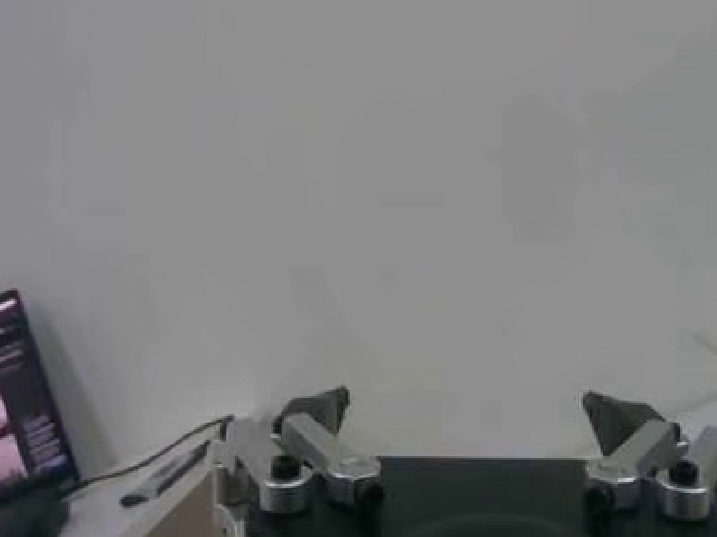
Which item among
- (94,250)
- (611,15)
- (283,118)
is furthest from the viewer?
(94,250)

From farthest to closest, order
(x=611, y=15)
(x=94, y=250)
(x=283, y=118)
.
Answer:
(x=94, y=250) > (x=283, y=118) > (x=611, y=15)

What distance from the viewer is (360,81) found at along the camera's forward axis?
0.707 metres

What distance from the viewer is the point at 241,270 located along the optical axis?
766 mm

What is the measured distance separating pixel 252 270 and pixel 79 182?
245 mm

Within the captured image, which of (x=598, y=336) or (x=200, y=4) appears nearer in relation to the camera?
(x=598, y=336)

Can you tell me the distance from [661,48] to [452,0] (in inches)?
9.53

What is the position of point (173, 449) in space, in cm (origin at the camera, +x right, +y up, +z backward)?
(-20.9, -20.8, -73.4)

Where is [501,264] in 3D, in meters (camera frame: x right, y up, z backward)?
(0.169, 0.004, -0.695)

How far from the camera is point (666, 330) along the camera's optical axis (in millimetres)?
660

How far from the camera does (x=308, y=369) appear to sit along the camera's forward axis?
2.499 feet

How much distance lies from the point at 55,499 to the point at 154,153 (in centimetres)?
39.6

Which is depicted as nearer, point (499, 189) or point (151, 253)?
point (499, 189)

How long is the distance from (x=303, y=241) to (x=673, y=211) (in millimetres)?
435

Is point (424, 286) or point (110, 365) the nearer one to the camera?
point (424, 286)

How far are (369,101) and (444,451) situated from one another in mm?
430

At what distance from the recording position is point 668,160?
638mm

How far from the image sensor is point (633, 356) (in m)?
0.672

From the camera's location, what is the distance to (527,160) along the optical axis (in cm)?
67.4

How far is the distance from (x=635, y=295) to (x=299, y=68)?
1.558 feet

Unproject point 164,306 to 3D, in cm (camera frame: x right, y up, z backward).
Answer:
(-23.8, -4.7, -79.4)

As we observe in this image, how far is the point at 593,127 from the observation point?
65.3cm

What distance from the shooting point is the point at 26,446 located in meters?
0.833
